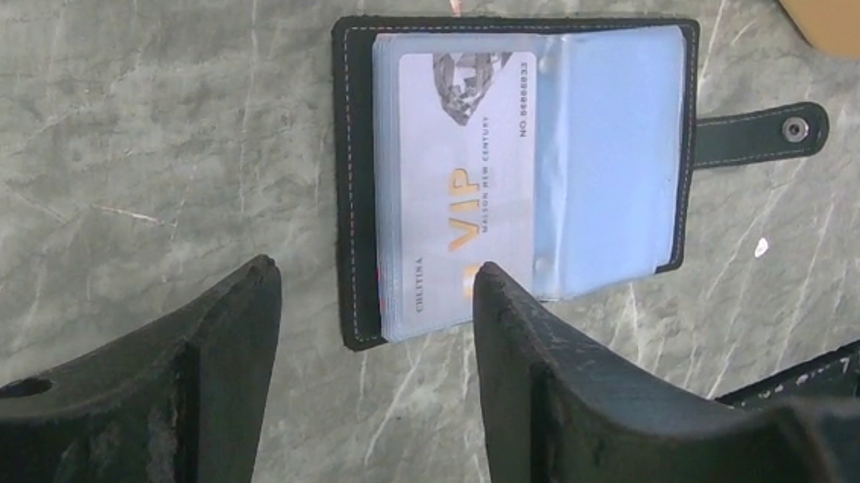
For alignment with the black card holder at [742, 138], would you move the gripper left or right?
Right
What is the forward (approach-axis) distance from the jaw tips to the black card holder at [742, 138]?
~12.0 centimeters
